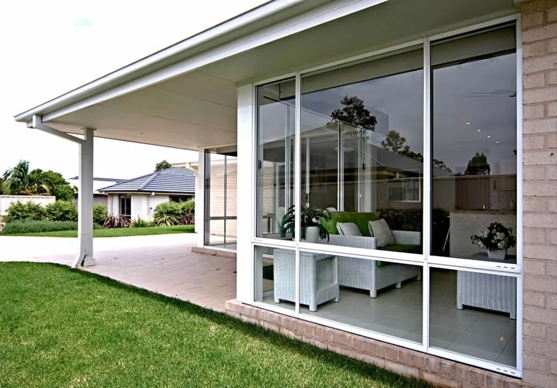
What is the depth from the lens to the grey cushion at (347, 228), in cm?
379.3
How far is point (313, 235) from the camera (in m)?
3.918
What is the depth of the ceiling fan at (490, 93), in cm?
293.8
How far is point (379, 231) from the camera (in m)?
3.648
